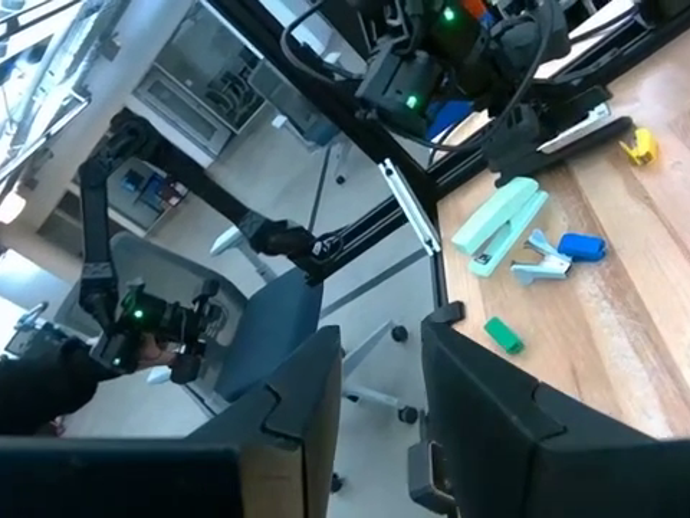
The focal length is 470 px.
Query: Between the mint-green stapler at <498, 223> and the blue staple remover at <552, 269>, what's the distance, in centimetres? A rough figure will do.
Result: ~9 cm.
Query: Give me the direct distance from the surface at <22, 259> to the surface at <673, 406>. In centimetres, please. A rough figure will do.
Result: ~625 cm.
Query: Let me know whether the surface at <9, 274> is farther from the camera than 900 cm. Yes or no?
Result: No.
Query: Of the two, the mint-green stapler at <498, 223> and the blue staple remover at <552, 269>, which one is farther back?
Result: The mint-green stapler.
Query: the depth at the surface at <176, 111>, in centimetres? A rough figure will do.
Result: ~551 cm.
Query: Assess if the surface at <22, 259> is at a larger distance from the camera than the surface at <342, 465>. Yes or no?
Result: Yes.
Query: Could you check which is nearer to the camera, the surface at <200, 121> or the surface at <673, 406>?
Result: The surface at <673, 406>.
